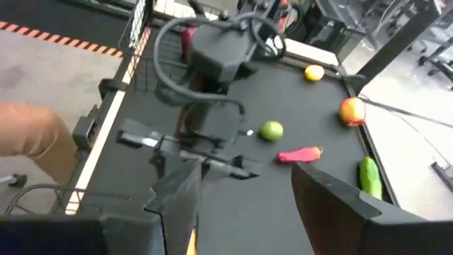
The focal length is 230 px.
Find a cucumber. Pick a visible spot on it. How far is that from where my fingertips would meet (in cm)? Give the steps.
Where the fingertips would meet: pixel (250, 167), depth ≈ 10.9 cm
Cucumber: pixel (370, 179), depth ≈ 58.1 cm
Forward = object depth - fingertip depth = 58.1 - 10.9 = 47.2 cm
Right of the fingertips ≈ 35.4 cm
Down from the fingertips ≈ 11.1 cm
Straight-line distance = √(forward² + right² + down²) = √(47.2² + 35.4² + 11.1²) = 60.0 cm
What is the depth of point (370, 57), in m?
3.058
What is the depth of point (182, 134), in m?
0.280
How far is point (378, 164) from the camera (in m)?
0.650
